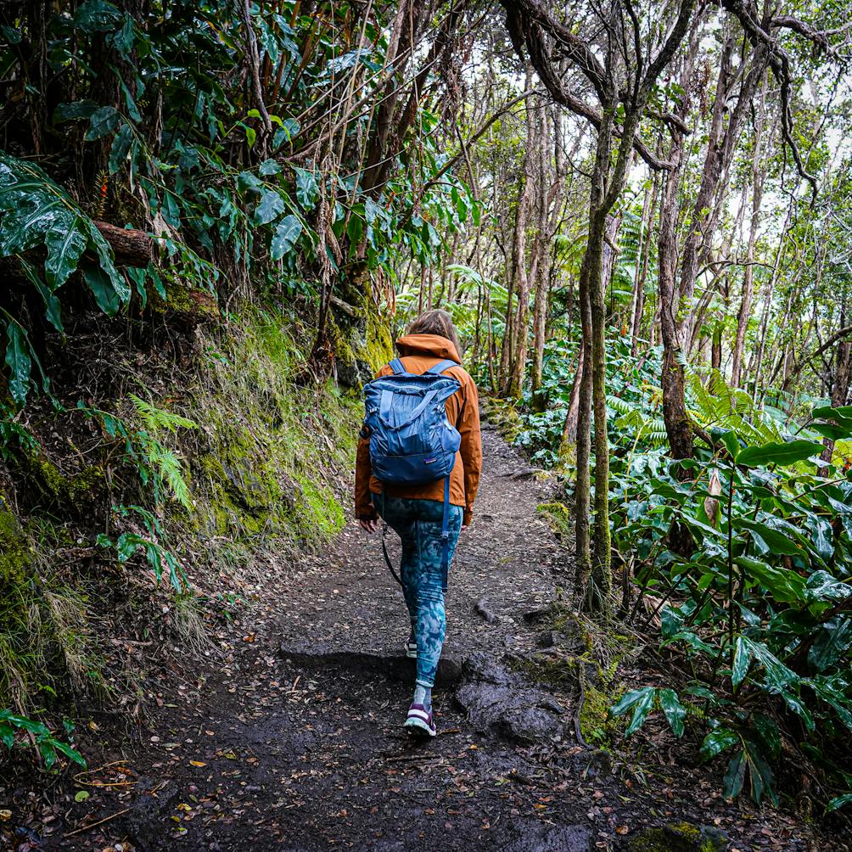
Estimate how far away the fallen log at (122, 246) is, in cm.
306.2
